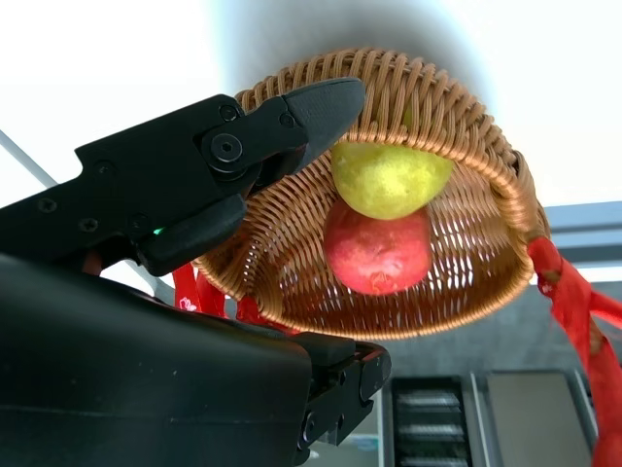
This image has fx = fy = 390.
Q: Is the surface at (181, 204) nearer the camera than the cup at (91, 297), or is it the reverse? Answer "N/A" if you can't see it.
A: N/A
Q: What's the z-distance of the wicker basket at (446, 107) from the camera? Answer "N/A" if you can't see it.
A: 5.4 inches
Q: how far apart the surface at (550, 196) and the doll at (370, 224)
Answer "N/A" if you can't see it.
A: N/A
